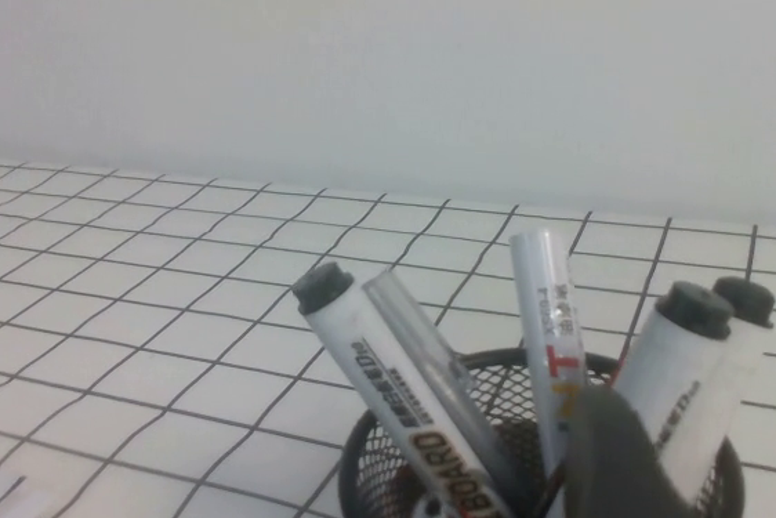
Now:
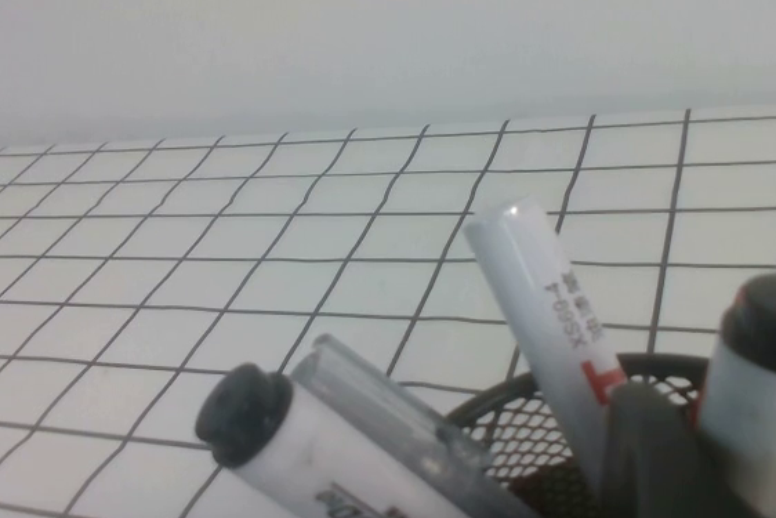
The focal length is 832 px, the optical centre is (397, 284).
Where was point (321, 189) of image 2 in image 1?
[350, 238]
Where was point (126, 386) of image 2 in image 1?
[168, 369]
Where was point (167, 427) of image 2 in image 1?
[202, 405]
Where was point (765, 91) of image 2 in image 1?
[735, 212]
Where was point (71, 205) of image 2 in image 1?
[129, 221]
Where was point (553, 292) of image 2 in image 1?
[543, 293]
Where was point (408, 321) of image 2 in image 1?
hidden
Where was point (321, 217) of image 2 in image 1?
[348, 260]
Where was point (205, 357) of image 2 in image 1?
[238, 355]
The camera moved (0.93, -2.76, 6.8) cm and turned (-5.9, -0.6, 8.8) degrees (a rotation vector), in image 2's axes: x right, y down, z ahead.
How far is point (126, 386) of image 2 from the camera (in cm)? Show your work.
Same point in image 1: (168, 369)
Lens distortion: small
Without the rotation = (168, 369) rotated by (5.9, 0.6, -8.8) degrees = (188, 316)
Parallax in y = 316 - 386 = -70 px
Pixels from centre = 316 - 284 = 32 px
Depth = (focal length · move down - pixels from centre · move ahead) / parallax = (832 · (-2.76) - 32 · 6.8) / (-70) = (-2296.32 - 217.6) / (-70) = -2513.92 / (-70) = 35.9 cm
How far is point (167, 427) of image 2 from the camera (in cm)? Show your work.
Same point in image 1: (202, 405)
Lens distortion: small
Without the rotation = (202, 405) rotated by (5.9, 0.6, -8.8) degrees = (227, 346)
Parallax in y = 346 - 427 = -81 px
Pixels from centre = 346 - 284 = 62 px
Depth = (focal length · move down - pixels from centre · move ahead) / parallax = (832 · (-2.76) - 62 · 6.8) / (-81) = (-2296.32 - 421.6) / (-81) = -2717.92 / (-81) = 33.6 cm
